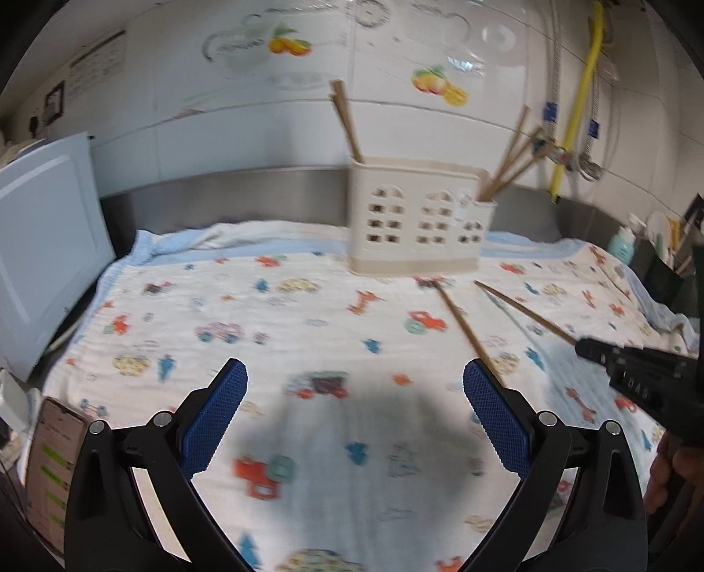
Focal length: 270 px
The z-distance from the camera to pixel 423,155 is 411 mm.
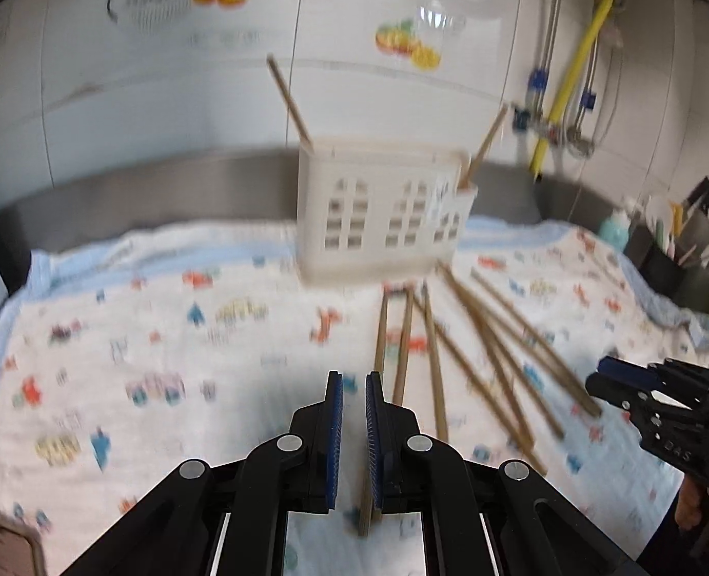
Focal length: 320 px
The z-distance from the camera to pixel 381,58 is 327 mm.
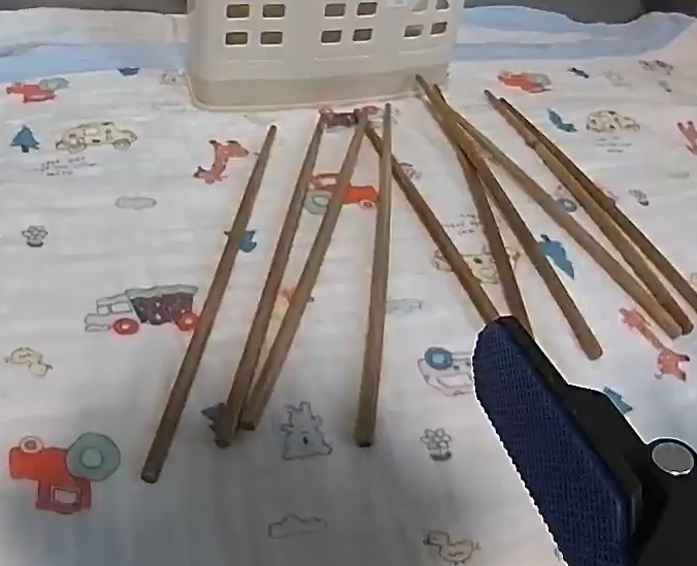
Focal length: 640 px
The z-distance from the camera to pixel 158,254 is 311 mm.
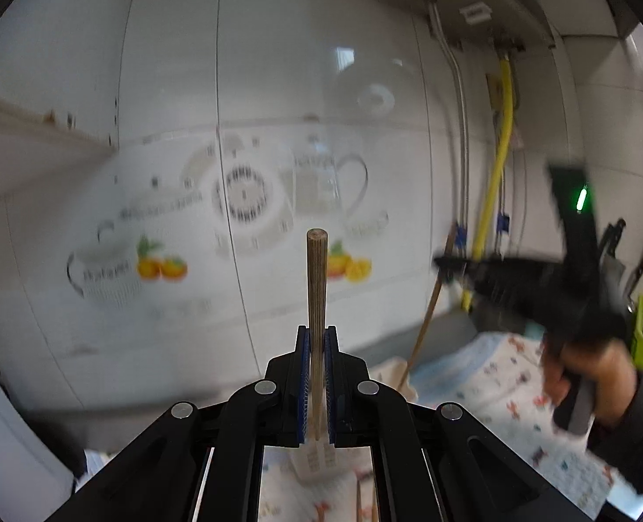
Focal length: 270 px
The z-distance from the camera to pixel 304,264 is 368 mm.
